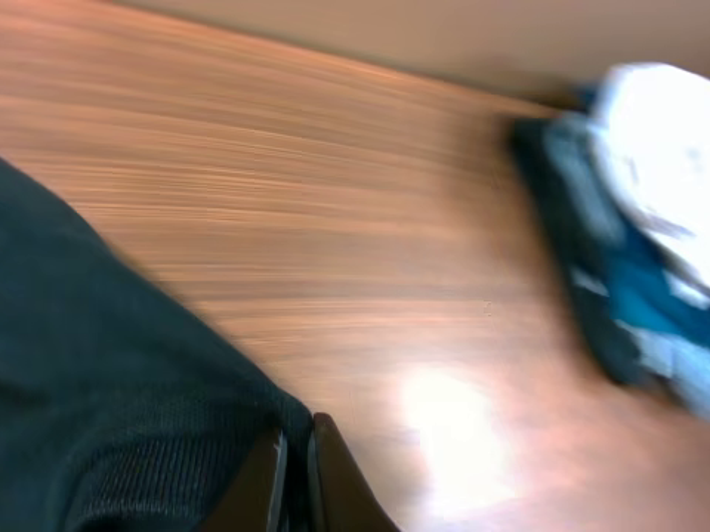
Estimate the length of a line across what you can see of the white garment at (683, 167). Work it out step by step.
Real size ≈ 16.4 cm
Edge pixels: (683, 71), (683, 278)
Size in pixels = 278 − 71 = 207 px
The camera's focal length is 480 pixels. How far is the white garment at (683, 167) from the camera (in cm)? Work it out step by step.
Depth = focal length × real size ÷ size in pixels = 480 × 16.4 ÷ 207 = 38.0 cm
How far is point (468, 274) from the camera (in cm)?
40.2
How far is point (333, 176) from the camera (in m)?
0.38
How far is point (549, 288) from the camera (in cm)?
43.7
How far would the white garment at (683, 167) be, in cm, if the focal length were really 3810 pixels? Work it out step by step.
Depth = focal length × real size ÷ size in pixels = 3810 × 16.4 ÷ 207 = 301.9 cm
